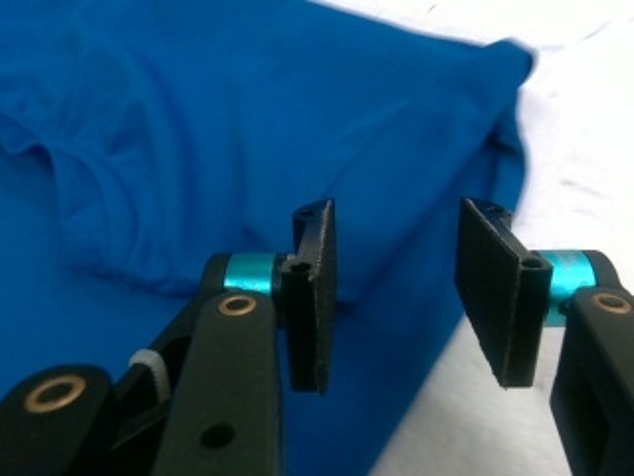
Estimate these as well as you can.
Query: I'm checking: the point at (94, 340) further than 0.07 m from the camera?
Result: yep
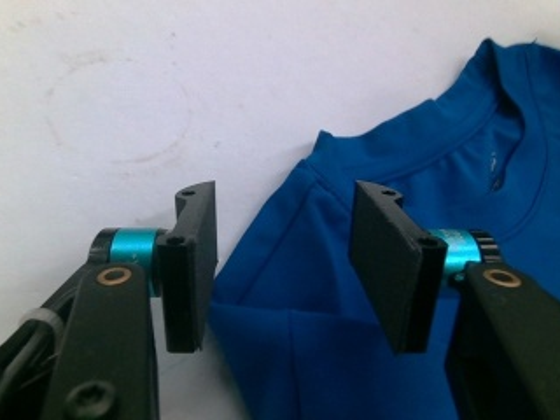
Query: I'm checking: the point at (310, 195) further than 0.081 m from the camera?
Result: yep
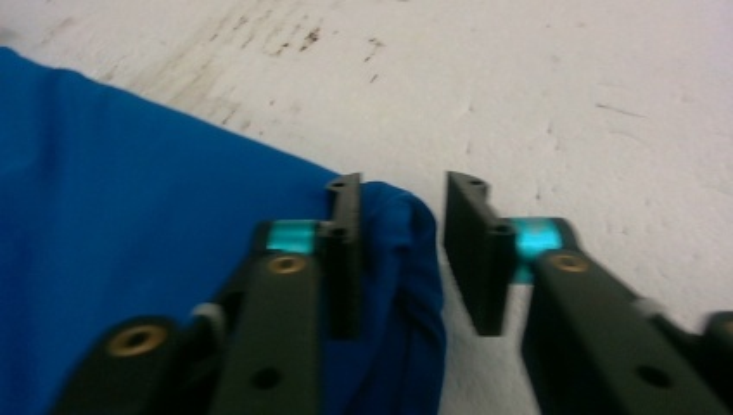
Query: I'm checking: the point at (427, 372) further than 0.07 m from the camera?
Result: yep
